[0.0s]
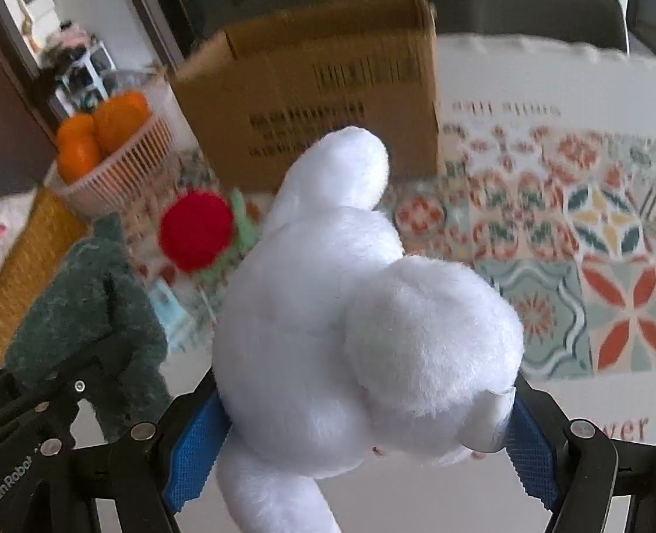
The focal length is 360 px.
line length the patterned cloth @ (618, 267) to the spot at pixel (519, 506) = 21.0 cm
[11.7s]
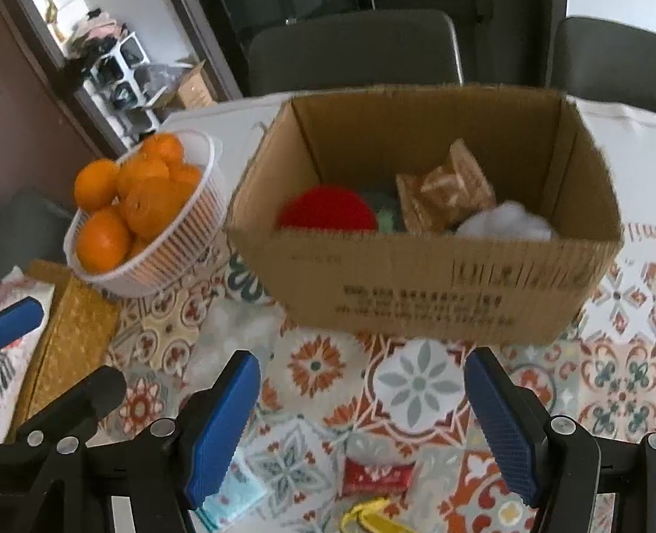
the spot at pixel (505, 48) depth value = 121.2 cm
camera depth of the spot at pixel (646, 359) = 21.7 cm
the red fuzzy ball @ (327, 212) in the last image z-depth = 26.5 cm
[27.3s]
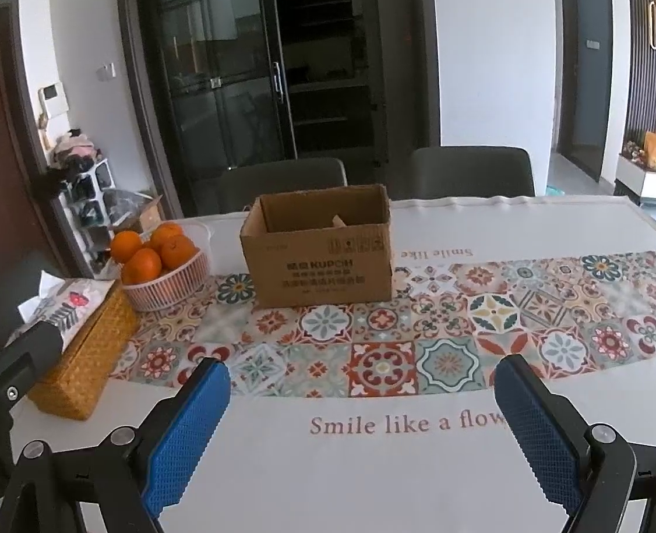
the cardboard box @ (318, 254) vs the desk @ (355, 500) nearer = the desk
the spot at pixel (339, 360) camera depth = 50.7 cm
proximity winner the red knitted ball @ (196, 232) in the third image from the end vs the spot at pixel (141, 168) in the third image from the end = the red knitted ball @ (196, 232) in the third image from the end
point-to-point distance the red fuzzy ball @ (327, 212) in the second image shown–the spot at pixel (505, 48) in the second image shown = 151.9 cm
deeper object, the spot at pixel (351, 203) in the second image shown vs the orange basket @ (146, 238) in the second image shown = the orange basket @ (146, 238) in the second image shown
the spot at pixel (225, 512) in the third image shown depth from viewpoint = 33.0 cm
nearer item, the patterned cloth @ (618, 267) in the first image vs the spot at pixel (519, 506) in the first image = the spot at pixel (519, 506) in the first image
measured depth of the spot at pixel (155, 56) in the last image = 154.5 cm
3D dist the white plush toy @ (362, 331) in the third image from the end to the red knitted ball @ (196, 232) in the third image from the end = 25.7 cm
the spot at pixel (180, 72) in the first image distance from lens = 28.4 cm
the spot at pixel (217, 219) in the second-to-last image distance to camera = 42.4 cm
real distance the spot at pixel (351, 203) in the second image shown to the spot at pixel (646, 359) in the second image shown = 29.9 cm
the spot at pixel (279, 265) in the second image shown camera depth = 22.7 cm
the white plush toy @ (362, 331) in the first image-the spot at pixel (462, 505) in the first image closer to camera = the white plush toy @ (362, 331) in the first image
